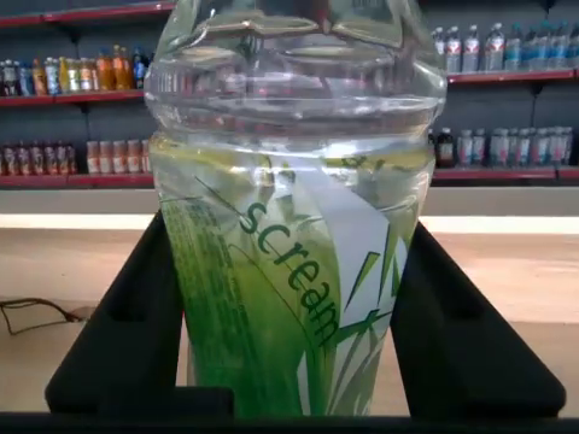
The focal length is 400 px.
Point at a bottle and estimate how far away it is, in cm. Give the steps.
Position in the image: (469, 65)
Edges: (471, 25), (471, 72)
Apparent span = 72 − 25 = 47 px
Actual span ≈ 21.7 cm
Distance = focal length × actual span ÷ apparent span = 400 × 21.7 ÷ 47 = 184.7 cm
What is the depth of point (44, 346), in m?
0.499
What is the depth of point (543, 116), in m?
2.013
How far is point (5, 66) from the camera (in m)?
2.061
